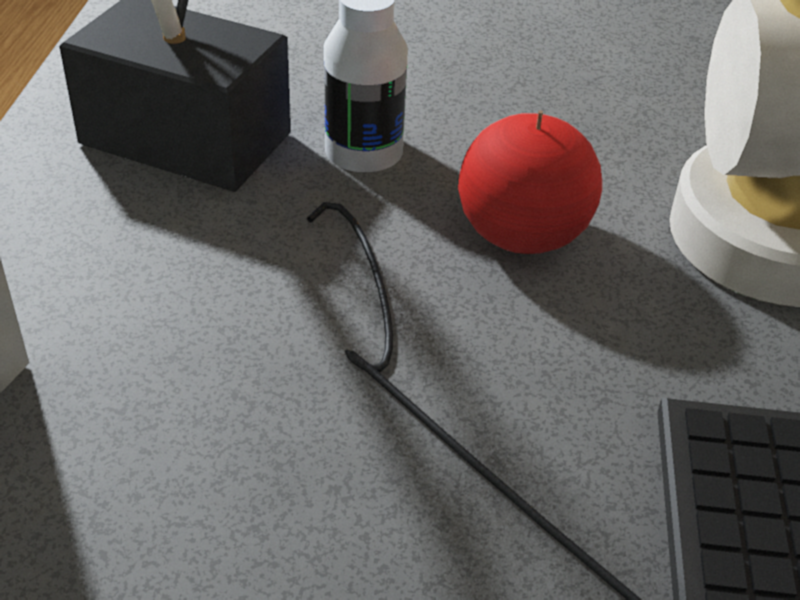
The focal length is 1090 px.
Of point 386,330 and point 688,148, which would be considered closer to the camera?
point 386,330

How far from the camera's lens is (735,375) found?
0.532 meters

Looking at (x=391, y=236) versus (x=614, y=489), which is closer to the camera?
(x=614, y=489)

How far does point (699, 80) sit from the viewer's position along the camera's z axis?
734 millimetres

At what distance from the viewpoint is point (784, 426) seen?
0.487m

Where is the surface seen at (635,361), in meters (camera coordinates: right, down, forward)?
(0.116, 0.030, 0.537)

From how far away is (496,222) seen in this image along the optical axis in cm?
55.9

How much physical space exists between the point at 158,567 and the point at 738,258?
1.060 ft

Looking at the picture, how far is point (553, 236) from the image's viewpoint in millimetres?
560

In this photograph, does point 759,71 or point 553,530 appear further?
point 759,71

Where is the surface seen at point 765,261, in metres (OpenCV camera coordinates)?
(0.185, -0.019, 0.552)

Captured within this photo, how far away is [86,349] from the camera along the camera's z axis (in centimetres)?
52.8

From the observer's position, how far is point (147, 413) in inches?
19.69

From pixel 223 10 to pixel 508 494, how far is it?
0.458 metres

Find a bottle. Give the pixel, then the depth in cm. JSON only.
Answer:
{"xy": [365, 87], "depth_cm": 60.4}

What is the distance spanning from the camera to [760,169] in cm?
53.5

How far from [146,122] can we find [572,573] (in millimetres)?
345

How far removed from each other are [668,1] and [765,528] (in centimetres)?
49.0
